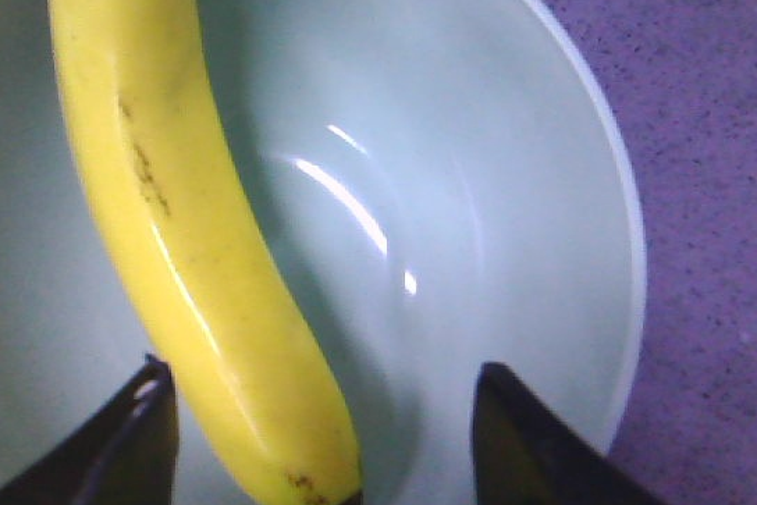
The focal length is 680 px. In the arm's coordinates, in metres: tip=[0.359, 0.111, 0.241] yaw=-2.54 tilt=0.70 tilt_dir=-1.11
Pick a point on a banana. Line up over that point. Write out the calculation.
Banana: at (216, 308)
Spot straight below the gripper: (303, 427)
Offset right in the picture ≈ -0.023 m
Offset up in the picture ≈ 0.030 m
Picture right, in the arm's axes = (cos(yaw), sin(yaw)) = (cos(-2.54), sin(-2.54)) = (-0.824, -0.566)
Picture up, in the arm's axes = (-sin(yaw), cos(yaw)) = (0.566, -0.824)
Move = offset right × picture right + offset up × picture up = -0.023 × (-0.824, -0.566) + 0.030 × (0.566, -0.824) = (0.036, -0.012) m
New position = tip + move = (0.359, 0.111) + (0.036, -0.012) = (0.395, 0.099) m
Distance to move = √(0.036² + (-0.012)²) = 0.038 m
Already lined up (within 0.02 m)? 0.038 ≥ 0.02, so no
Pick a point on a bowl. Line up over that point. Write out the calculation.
Bowl: at (429, 152)
Spot straight below the gripper: (303, 427)
Offset right in the picture ≈ 0.044 m
Offset up in the picture ≈ 0.086 m
Picture right, in the arm's axes = (cos(yaw), sin(yaw)) = (cos(-2.54), sin(-2.54)) = (-0.824, -0.566)
Picture up, in the arm's axes = (-sin(yaw), cos(yaw)) = (0.566, -0.824)
Move = offset right × picture right + offset up × picture up = 0.044 × (-0.824, -0.566) + 0.086 × (0.566, -0.824) = (0.012, -0.096) m
New position = tip + move = (0.359, 0.111) + (0.012, -0.096) = (0.371, 0.015) m
Distance to move = √(0.012² + (-0.096)²) = 0.097 m
Already lined up (within 0.02 m)? 0.097 ≥ 0.02, so no
